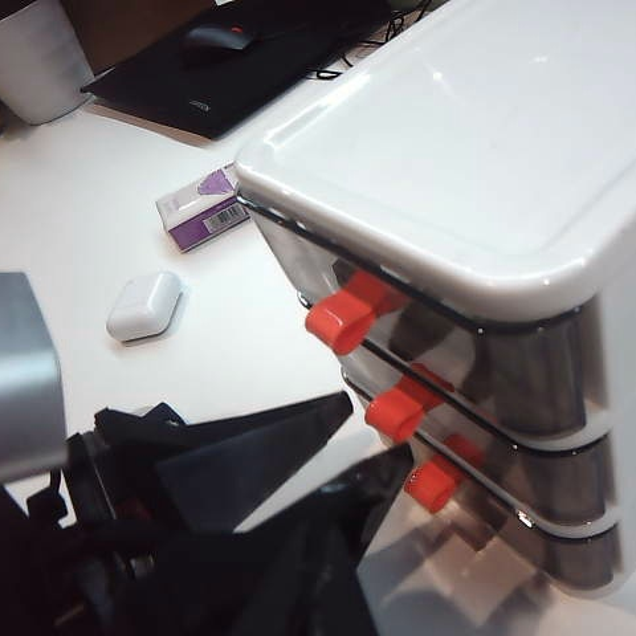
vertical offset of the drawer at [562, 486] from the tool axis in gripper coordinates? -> Down 1.9 in.
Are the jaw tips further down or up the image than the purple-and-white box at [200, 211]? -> Down.
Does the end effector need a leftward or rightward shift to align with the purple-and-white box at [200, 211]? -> Left.
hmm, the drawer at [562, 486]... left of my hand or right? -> Right.
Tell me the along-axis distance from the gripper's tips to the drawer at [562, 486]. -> 2.3 in.
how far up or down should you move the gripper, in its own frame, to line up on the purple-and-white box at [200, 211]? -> Down 3.7 in.
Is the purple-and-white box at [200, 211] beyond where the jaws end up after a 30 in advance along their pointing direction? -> No.
